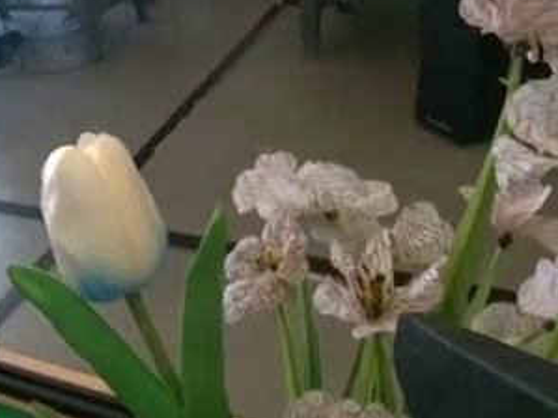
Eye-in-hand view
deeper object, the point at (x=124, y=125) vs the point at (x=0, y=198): the point at (x=124, y=125)
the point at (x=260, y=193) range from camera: 0.2 m
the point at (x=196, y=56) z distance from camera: 3.1 m
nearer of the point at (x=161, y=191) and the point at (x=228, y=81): the point at (x=161, y=191)
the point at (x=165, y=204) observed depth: 2.1 m
